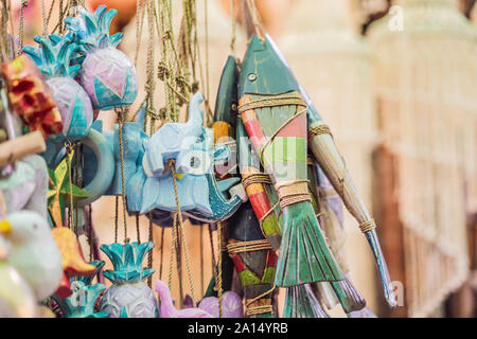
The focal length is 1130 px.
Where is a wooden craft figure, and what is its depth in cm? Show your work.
Location: (338, 175)
Endpoints: (266, 35), (395, 304)
Span in pixels = sqrt((395 - 266)**2 + (304 - 35)**2) = 298 px
True span ~ 25.0 cm
Depth = focal length * true span / span in pixels = 1130 * 25.0 / 298 = 94.8 cm
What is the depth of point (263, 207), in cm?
92.4
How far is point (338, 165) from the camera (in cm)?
94.5
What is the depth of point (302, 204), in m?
0.90
